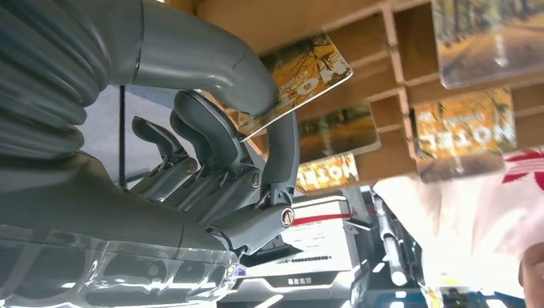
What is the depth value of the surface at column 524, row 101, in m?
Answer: The depth is 0.169 m.
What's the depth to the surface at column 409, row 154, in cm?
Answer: The surface at column 409, row 154 sits about 20.4 cm away.
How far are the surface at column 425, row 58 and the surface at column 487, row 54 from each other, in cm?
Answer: Roughly 2.7 cm in a straight line.
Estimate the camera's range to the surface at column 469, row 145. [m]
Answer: It's about 0.169 m away.
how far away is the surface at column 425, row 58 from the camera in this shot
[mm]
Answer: It's roughly 147 mm from the lens.
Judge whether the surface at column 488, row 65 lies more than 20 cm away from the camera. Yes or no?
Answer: no
